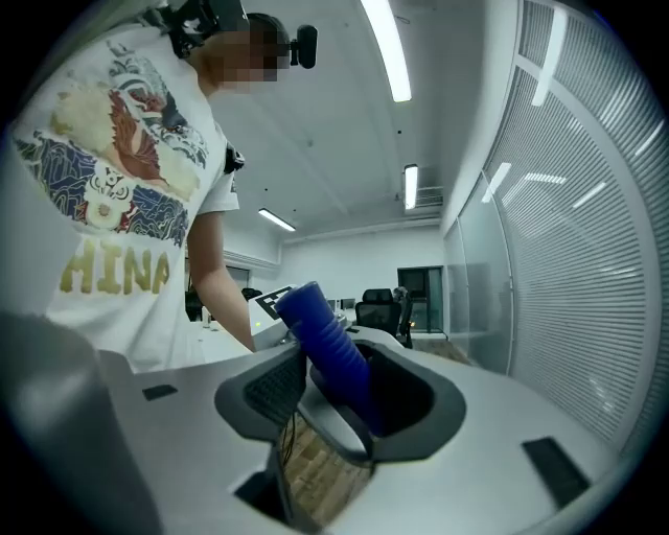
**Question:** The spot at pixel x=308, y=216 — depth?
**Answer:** 4651mm

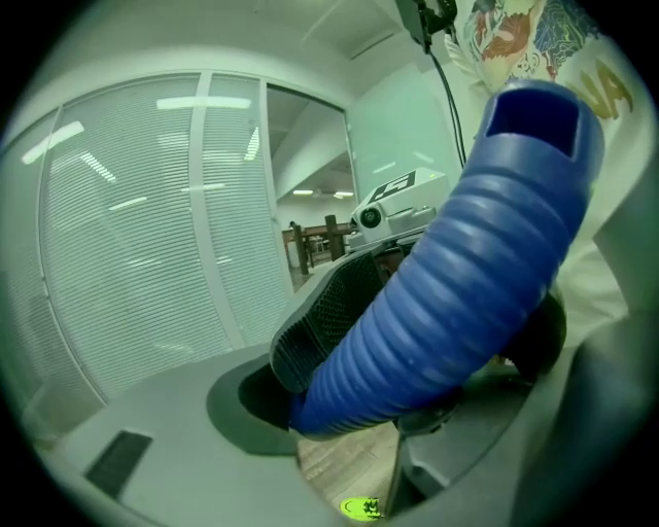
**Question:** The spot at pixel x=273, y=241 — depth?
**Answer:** 1039mm

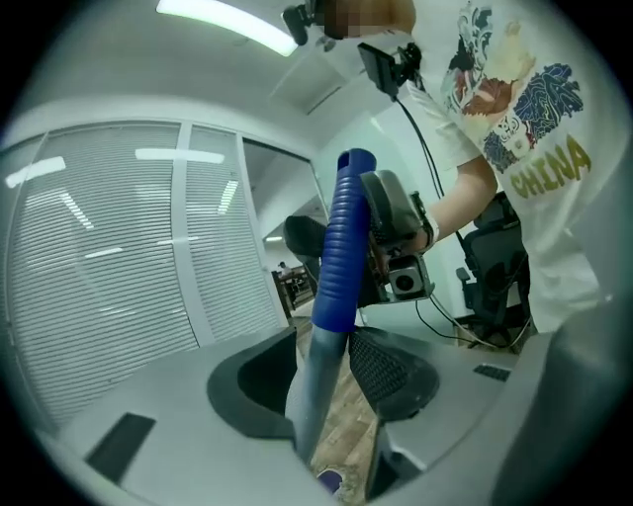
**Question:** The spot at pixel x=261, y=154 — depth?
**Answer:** 2740mm

